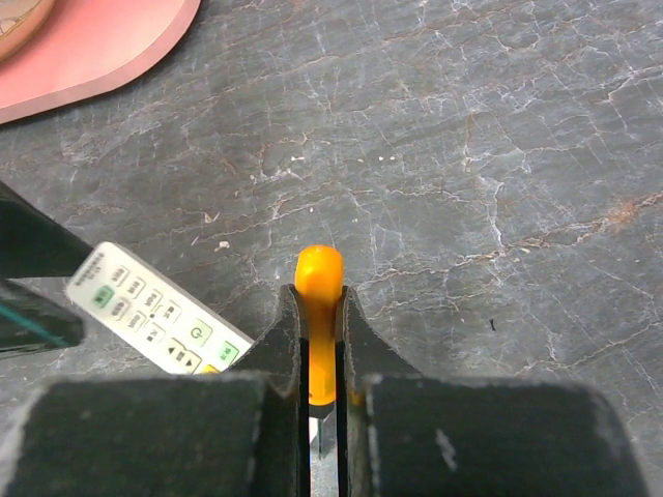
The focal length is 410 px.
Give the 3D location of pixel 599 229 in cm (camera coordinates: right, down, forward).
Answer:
(14.2, -1.0, 21.1)

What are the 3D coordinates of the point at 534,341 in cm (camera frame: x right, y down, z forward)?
(10.2, 4.6, 20.2)

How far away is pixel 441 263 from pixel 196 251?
160mm

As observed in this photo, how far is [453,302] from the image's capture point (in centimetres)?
21.8

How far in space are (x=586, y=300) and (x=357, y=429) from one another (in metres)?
0.19

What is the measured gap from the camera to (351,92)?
11.18 inches

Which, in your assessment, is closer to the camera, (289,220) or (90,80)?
(289,220)

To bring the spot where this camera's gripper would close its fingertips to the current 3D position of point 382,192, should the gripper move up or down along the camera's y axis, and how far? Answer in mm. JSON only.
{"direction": "up", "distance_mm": 54}

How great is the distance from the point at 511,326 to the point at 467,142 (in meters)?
0.11

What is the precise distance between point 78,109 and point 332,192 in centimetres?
26.2

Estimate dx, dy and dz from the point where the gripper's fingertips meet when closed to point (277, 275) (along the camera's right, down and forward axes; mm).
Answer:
(-30, -2, 102)

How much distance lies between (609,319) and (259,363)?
188 millimetres

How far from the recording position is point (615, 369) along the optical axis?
18.9 cm

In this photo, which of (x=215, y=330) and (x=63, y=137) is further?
(x=63, y=137)

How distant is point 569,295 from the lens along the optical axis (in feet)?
0.67

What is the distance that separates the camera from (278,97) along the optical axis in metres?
0.30

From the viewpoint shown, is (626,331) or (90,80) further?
(90,80)

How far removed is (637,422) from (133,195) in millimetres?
329

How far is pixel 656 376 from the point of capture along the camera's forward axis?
0.602 feet

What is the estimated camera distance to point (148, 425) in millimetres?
31

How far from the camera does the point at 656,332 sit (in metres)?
0.19

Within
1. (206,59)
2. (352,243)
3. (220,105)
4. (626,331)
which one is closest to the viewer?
(626,331)

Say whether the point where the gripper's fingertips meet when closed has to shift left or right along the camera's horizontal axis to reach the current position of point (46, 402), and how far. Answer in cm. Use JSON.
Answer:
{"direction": "left", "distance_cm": 2.1}

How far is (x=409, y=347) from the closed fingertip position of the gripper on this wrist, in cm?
8.8

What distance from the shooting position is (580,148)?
0.23 m

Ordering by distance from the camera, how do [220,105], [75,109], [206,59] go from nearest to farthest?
[220,105] < [206,59] < [75,109]

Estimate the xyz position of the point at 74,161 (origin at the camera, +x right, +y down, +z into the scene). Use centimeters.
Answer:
(-21.5, -7.4, 33.7)
